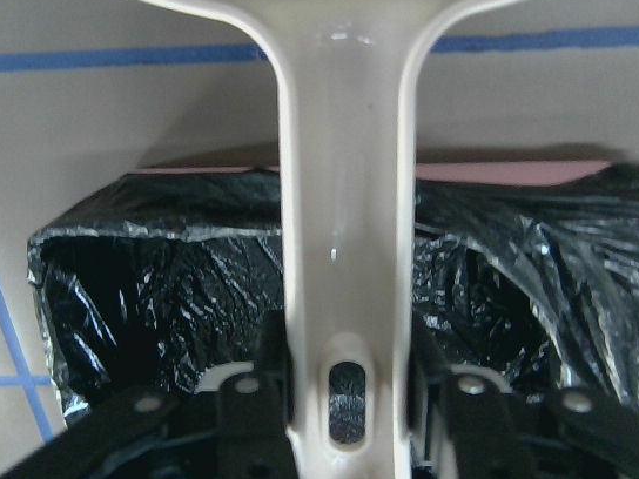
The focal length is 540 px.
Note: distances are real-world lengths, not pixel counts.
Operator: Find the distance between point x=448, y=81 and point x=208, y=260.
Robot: 18.5 centimeters
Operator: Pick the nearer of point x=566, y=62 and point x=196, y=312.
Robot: Point x=566, y=62
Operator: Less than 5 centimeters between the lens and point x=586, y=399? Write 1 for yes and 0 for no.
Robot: 0
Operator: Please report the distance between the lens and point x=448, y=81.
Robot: 31.3 centimeters
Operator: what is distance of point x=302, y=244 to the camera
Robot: 13.4 centimeters
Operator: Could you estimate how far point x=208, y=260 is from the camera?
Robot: 35.5 centimeters
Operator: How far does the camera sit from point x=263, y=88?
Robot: 31.4 centimeters
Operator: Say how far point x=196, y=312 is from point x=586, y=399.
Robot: 29.9 centimeters
